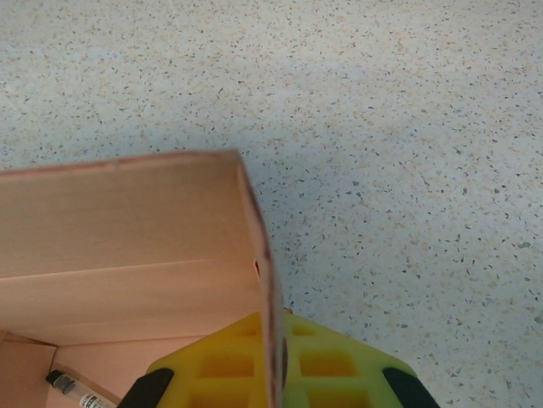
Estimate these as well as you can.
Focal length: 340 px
Q: In terms of distance from the camera, by what margin does the point at (352, 128) exceed the point at (214, 380)? Report lengths in cm.
A: approx. 19.5 cm
Q: Using depth, how far is the point at (352, 128) from the point at (338, 325)? Report lengths in cm.
A: approx. 14.3 cm
Q: How far is the point at (338, 325) from me, looking through this camera? Report lengths in cm.
A: approx. 19.3 cm
Q: How much further from the lens than the point at (258, 375) is the point at (518, 85)? Report lengths in cm.
A: approx. 19.8 cm
Q: Does the camera see the point at (71, 343) from a shorter distance than the point at (20, 162)?
A: yes
